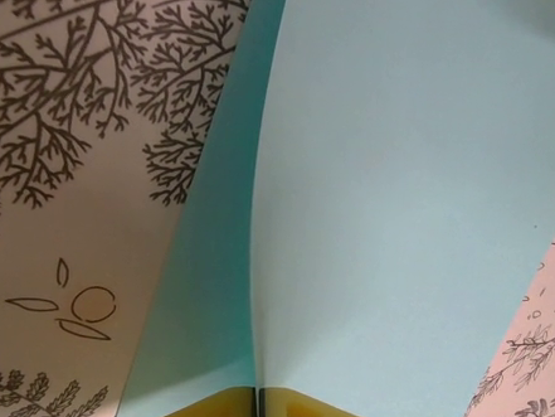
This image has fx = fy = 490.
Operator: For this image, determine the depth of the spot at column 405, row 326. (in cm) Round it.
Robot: 13 cm.
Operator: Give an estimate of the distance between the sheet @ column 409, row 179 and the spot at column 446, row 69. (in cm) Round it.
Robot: 2 cm.
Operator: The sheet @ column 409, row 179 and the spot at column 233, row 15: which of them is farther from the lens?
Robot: The sheet @ column 409, row 179.
